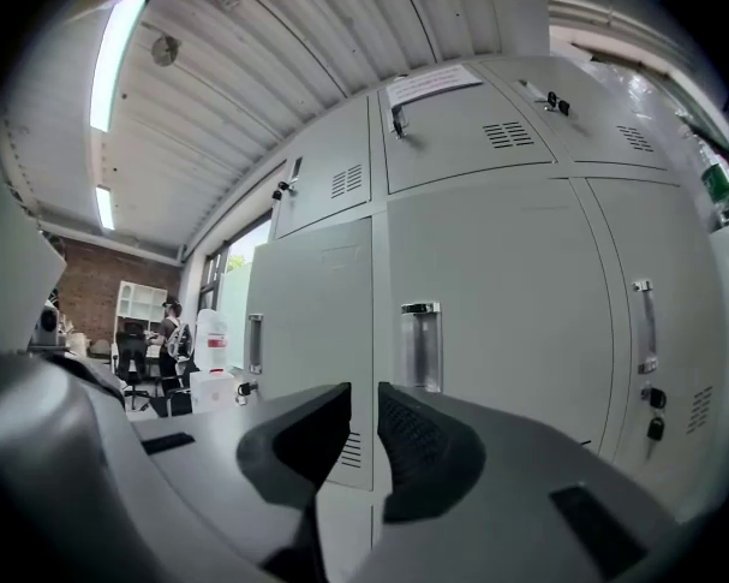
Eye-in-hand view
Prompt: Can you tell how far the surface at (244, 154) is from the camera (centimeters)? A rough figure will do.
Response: Roughly 141 centimeters.

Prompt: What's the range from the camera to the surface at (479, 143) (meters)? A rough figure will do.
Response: Roughly 0.20 meters.

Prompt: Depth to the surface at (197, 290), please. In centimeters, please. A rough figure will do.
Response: Roughly 266 centimeters.

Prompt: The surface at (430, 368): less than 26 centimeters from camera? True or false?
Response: True.

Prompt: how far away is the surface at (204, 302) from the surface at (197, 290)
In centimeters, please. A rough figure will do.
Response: Roughly 35 centimeters.

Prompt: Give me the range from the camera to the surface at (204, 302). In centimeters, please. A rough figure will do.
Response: Roughly 259 centimeters.

